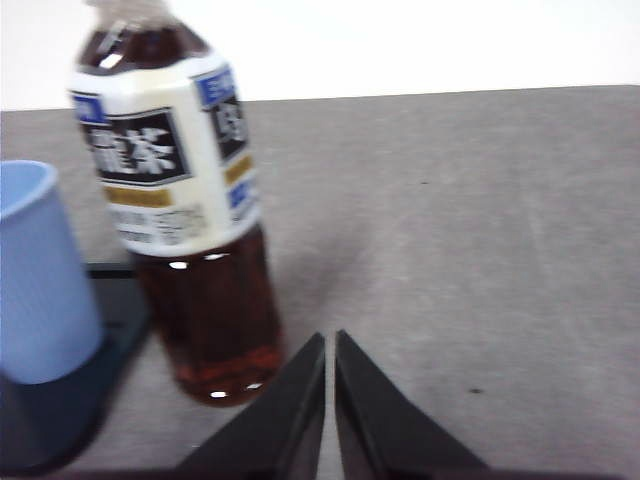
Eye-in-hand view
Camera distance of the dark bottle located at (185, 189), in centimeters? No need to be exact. Roughly 19 cm
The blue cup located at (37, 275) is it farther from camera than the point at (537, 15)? Nope
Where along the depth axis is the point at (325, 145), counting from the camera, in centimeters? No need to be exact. Roughly 53 cm
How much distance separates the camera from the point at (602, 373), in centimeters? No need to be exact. Roughly 25 cm
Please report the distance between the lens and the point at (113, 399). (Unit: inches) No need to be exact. Roughly 10 in
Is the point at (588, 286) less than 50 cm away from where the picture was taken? Yep
